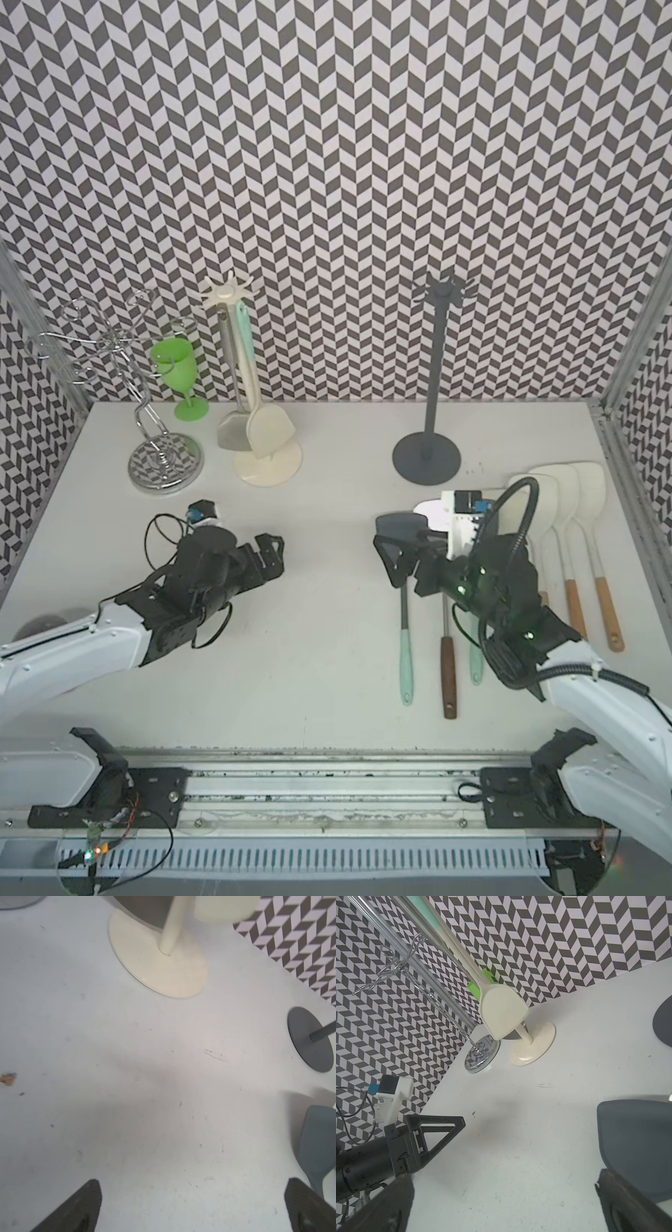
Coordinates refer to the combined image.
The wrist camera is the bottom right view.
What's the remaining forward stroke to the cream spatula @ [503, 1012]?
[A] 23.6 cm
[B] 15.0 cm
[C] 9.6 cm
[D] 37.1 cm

[D]

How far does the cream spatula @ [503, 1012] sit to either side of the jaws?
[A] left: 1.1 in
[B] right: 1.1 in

[B]

